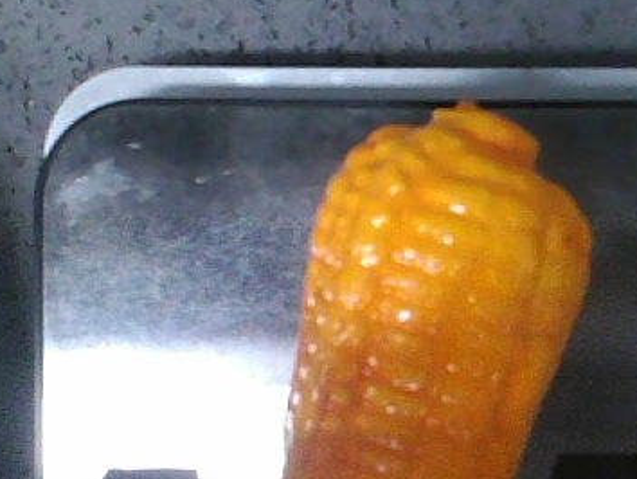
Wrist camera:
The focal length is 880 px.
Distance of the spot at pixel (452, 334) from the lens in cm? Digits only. 12.2
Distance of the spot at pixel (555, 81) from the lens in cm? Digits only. 17.6
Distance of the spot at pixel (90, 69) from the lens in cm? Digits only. 20.9
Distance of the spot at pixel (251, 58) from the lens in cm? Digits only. 20.5
